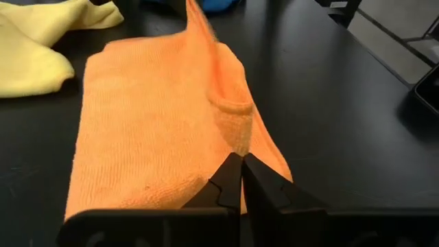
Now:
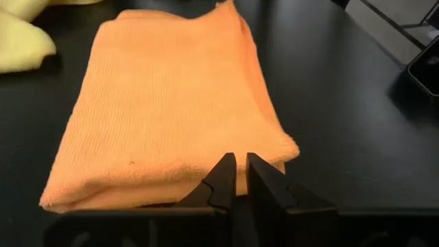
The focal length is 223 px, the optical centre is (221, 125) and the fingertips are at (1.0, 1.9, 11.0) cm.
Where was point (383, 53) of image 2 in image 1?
[389, 72]
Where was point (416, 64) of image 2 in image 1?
[423, 84]
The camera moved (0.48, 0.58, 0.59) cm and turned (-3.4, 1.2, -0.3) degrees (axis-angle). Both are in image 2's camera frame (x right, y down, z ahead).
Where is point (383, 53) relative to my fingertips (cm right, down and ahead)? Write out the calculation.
In image 1: (389, 72)
Lens distortion: small
Without the rotation = (389, 72) rotated by (3.4, -1.2, 0.3) degrees = (385, 60)
Parallax in y = 60 - 53 = 7 px, too small to triangulate
Depth by eye: about 24.6 cm
Right of the camera: about 18.2 cm
Down from the camera: about -8.1 cm
From the fingertips = (right, down, depth) - fingertips = (18.2, -8.1, 24.6) - (1.0, 1.9, 11.0) = (17.2, -10.0, 13.6) cm
Between the fingers? no
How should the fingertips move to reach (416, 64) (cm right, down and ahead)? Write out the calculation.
In image 1: (423, 84)
Lens distortion: small
Without the rotation = (423, 84) rotated by (3.4, -1.2, 0.3) degrees = (417, 72)
Parallax in y = 72 - 64 = 8 px, too small to triangulate
Depth by eye: about 21.4 cm
Right of the camera: about 19.0 cm
Down from the camera: about -6.0 cm
From the fingertips = (right, down, depth) - fingertips = (19.0, -6.0, 21.4) - (1.0, 1.9, 11.0) = (18.0, -7.9, 10.4) cm
Between the fingers? no
